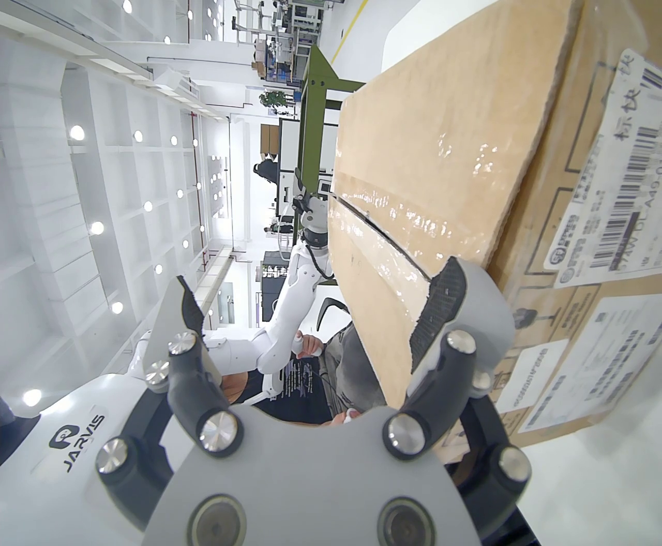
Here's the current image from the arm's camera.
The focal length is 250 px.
Comparing how far point (388, 129) and point (195, 391) are from the camera, the farther is point (388, 129).
The camera sees point (261, 251) at a depth of 21.4ft.
Going straight from point (68, 456) to point (59, 303) covers 16.4ft.
Straight-line distance, point (195, 391) to point (334, 34): 16.4ft.
Point (59, 303) appears at a camera distance of 11.7ft.
Measured in 3D, the distance from point (261, 251) to point (93, 26) is 16.4ft.
In the depth comparison of point (68, 456) and point (93, 26), the closer one is point (68, 456).
Seen from the camera, point (334, 34) lies at a depth of 11.8ft.
